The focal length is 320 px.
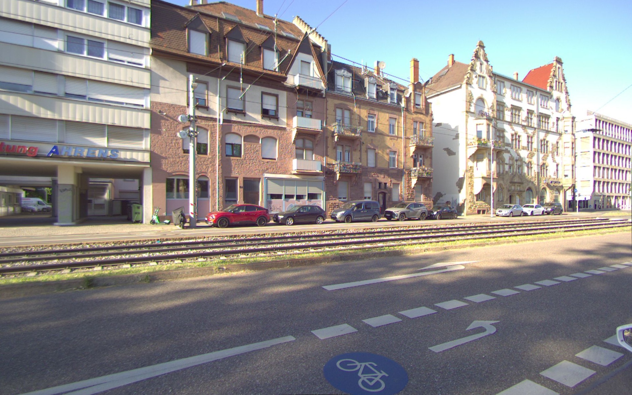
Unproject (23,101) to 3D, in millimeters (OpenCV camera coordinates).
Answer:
(-17730, -5691, 19513)

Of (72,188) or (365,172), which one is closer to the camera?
(72,188)

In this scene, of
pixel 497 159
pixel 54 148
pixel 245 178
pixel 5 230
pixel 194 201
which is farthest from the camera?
pixel 497 159

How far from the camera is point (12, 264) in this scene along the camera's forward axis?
7.72 meters

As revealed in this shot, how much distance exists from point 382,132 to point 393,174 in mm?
4513

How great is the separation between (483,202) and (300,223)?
30.9 meters

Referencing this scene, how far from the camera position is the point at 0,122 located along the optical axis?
19132 mm

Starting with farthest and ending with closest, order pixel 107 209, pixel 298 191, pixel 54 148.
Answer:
pixel 107 209 > pixel 298 191 > pixel 54 148

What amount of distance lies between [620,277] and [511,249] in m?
3.32

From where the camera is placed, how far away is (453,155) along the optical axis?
138ft

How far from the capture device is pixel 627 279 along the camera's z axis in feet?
20.8

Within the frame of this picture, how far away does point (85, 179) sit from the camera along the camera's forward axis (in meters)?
30.0

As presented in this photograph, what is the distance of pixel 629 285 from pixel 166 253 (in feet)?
35.0

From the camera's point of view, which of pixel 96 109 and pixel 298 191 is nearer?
pixel 96 109

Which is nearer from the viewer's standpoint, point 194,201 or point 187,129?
point 187,129

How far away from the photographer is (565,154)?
53.9 m

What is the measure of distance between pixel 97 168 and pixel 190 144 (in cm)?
1051

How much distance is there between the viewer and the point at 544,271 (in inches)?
272

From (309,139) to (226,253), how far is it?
21118mm

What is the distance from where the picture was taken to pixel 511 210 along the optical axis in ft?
127

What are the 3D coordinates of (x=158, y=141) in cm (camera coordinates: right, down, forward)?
(-1152, -404, 2331)

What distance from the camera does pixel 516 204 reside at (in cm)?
3986

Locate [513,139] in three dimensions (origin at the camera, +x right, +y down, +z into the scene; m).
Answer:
(28.61, -8.55, 47.52)
